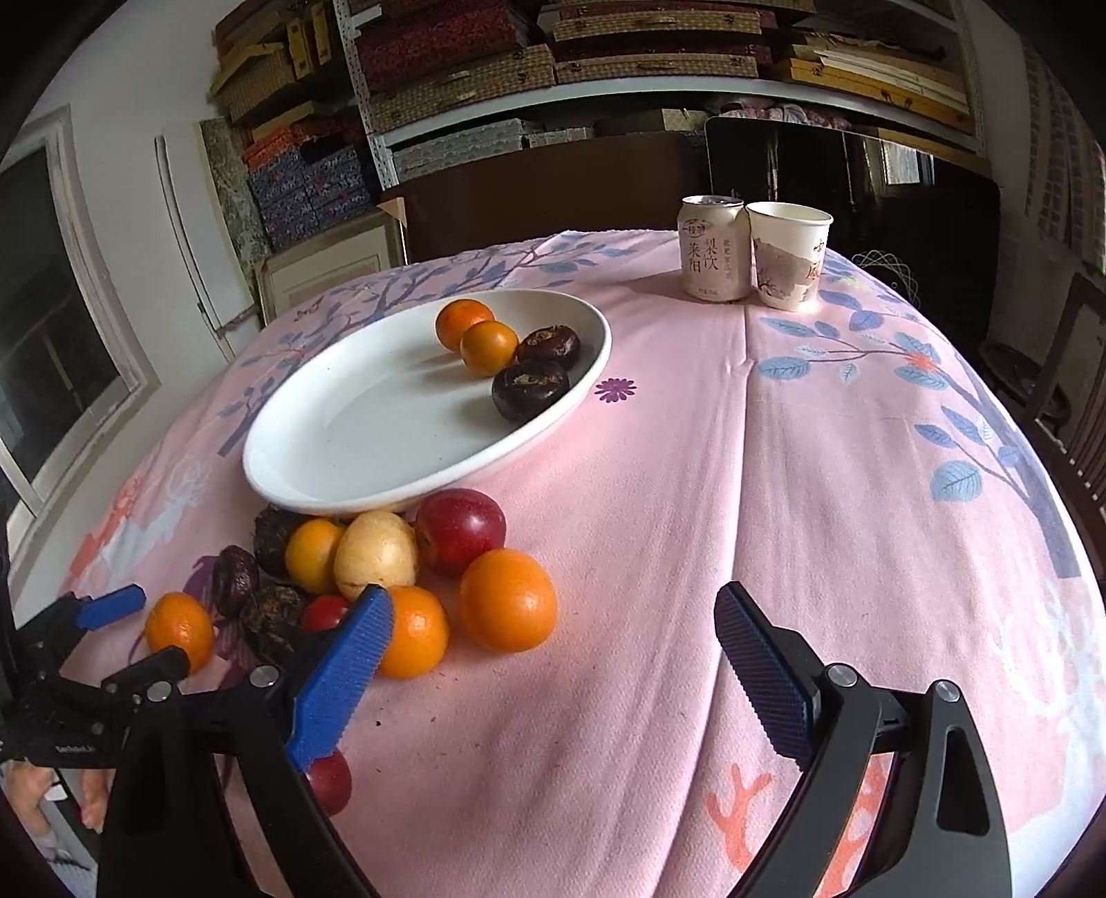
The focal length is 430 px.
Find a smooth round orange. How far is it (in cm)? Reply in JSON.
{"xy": [509, 597], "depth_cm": 13.8}
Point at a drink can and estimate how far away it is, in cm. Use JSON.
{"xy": [716, 244], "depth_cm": 29.4}
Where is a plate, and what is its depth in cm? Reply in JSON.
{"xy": [386, 419], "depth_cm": 27.2}
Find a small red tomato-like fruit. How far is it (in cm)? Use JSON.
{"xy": [458, 525], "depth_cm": 16.3}
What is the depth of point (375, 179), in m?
1.032
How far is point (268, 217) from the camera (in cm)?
111.3
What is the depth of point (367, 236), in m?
1.047
